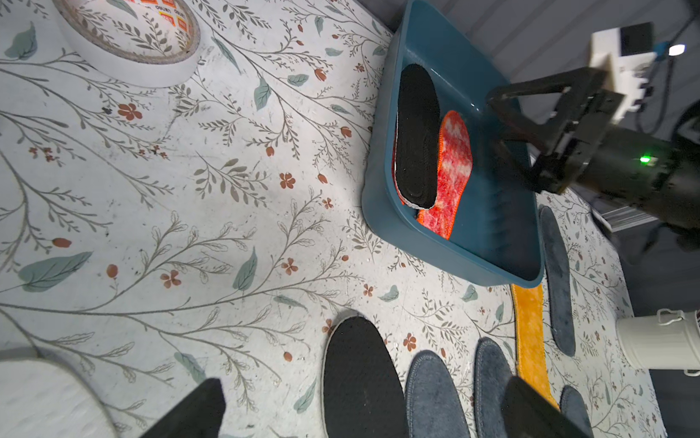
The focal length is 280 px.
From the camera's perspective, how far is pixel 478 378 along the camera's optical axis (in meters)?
0.308

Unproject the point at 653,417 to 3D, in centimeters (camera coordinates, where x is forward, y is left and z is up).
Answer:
(49.8, -57.6, -35.2)

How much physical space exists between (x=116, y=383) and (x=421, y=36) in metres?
0.509

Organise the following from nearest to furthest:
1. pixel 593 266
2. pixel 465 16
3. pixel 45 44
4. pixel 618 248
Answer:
1. pixel 45 44
2. pixel 465 16
3. pixel 593 266
4. pixel 618 248

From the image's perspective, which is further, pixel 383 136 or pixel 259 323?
pixel 383 136

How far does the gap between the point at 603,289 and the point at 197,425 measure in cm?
76.4

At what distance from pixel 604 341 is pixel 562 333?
16.5cm

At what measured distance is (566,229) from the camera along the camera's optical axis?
570 mm

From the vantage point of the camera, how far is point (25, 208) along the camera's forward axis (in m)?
0.180

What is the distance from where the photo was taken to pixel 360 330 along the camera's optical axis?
0.256 metres

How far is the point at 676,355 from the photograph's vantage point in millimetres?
461

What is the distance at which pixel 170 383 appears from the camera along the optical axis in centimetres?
18.4

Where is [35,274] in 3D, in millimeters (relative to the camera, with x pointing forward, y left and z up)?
(172, 183, -31)

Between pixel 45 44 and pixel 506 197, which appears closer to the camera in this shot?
pixel 45 44

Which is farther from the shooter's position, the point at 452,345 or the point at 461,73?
the point at 461,73

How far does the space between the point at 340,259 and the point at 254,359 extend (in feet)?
0.358

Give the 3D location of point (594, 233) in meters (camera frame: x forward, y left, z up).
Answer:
(0.642, -0.574, -0.033)

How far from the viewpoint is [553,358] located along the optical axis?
402 millimetres

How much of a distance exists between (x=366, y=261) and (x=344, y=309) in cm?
5.3

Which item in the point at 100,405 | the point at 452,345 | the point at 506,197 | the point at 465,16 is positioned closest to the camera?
the point at 100,405

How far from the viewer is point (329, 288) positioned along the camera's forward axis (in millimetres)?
262

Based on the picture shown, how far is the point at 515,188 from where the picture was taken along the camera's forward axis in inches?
15.98

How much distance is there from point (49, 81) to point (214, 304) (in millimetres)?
183
